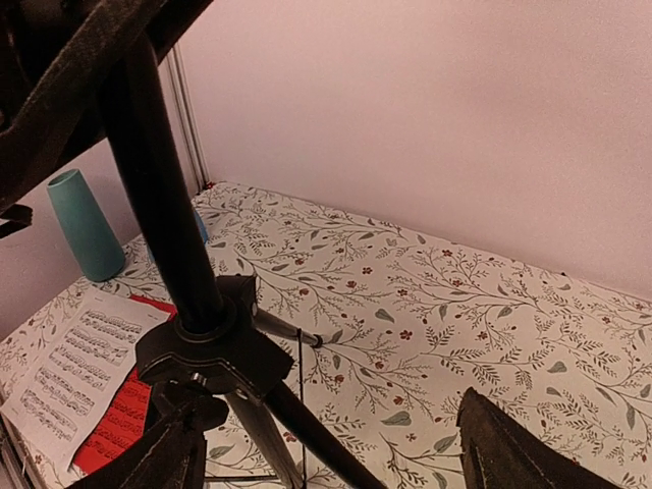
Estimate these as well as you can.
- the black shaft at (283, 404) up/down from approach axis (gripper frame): Down: 2.7 cm
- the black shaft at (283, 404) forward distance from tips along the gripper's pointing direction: 2.7 cm
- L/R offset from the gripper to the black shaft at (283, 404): Left: 1.9 cm
